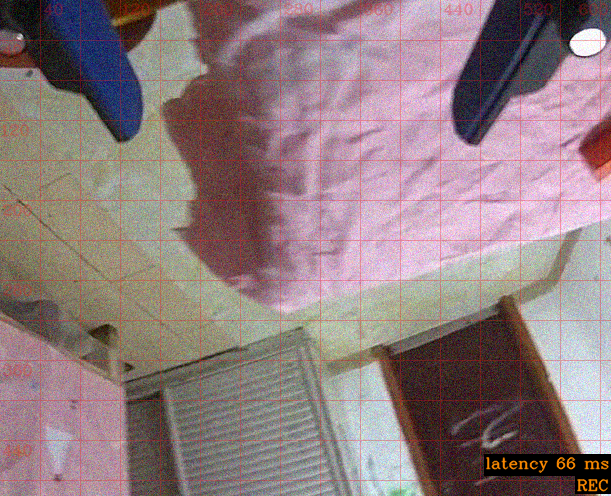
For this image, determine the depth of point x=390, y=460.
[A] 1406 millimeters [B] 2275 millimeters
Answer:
[B] 2275 millimeters
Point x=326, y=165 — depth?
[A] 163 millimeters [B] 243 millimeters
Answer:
[B] 243 millimeters
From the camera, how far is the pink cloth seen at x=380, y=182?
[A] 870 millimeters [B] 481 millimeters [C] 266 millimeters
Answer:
[C] 266 millimeters
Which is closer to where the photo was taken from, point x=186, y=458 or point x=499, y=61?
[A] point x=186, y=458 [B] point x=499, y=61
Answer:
[B] point x=499, y=61
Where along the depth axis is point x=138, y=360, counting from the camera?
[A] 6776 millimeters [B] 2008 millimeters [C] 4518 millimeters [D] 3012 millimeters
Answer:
[B] 2008 millimeters
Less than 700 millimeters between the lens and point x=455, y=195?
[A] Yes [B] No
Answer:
[A] Yes
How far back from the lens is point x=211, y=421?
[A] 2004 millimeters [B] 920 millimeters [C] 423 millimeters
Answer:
[A] 2004 millimeters
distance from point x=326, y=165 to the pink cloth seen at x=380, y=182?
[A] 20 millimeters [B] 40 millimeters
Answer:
[B] 40 millimeters
